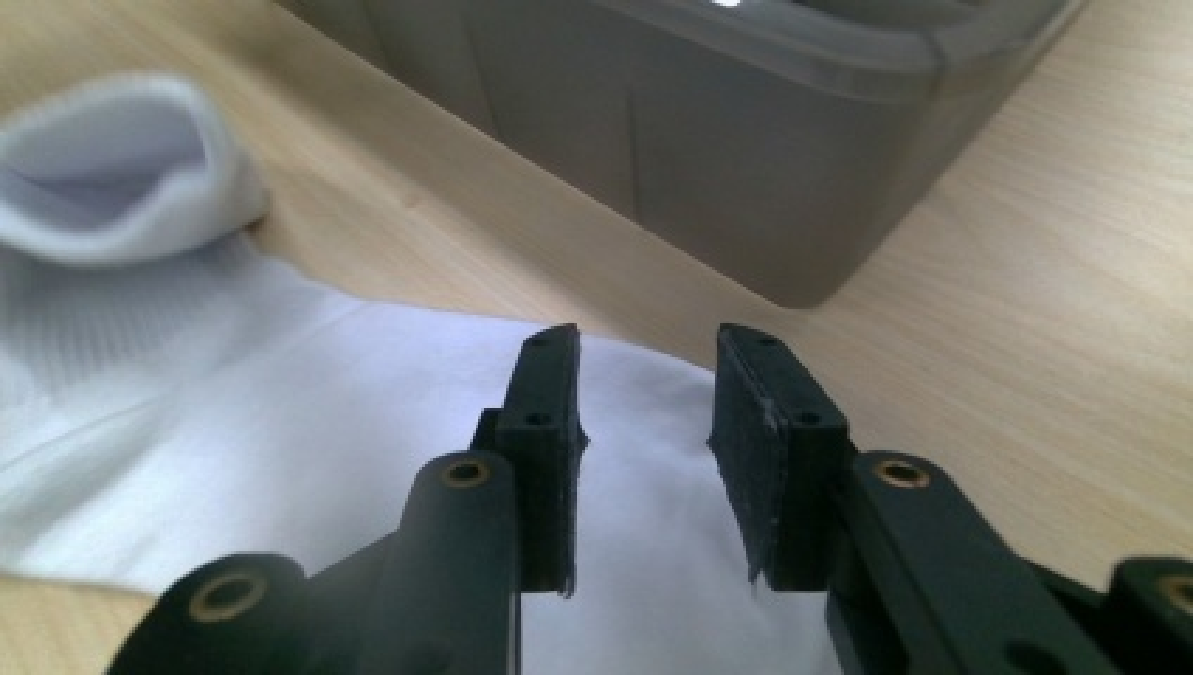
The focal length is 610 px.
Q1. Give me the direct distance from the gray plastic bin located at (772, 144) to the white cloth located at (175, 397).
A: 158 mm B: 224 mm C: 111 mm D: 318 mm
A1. A

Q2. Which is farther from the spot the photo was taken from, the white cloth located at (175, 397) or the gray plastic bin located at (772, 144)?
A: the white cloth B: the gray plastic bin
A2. A

